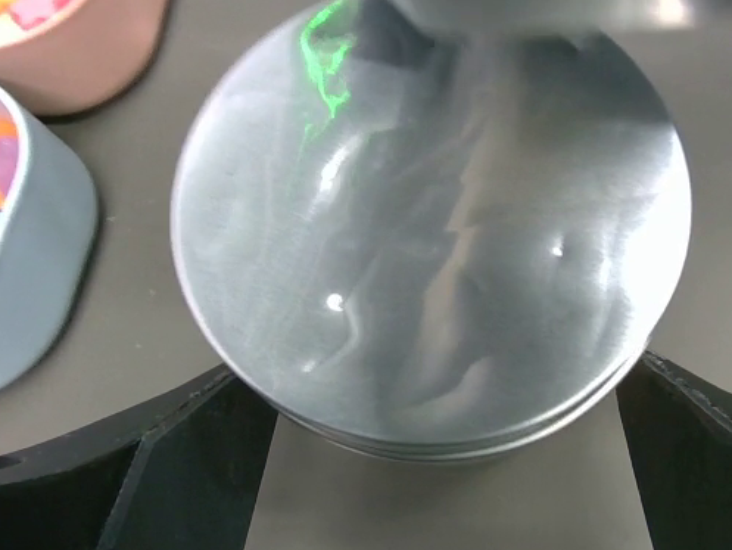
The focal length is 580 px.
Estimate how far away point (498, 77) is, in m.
0.102
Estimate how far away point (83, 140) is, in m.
0.222
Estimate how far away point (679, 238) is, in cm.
8.9
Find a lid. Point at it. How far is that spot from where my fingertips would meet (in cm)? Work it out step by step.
Where the fingertips would meet: at (445, 358), depth ≈ 14.9 cm
Lid: at (429, 235), depth ≈ 9.4 cm
Forward = object depth - fingertip depth = 9.4 - 14.9 = -5.5 cm
Right of the fingertips ≈ -0.3 cm
Down from the fingertips ≈ -2.7 cm
Straight-line distance = sqrt(forward^2 + right^2 + down^2) = sqrt((-5.5)^2 + (-0.3)^2 + (-2.7)^2) = 6.1 cm
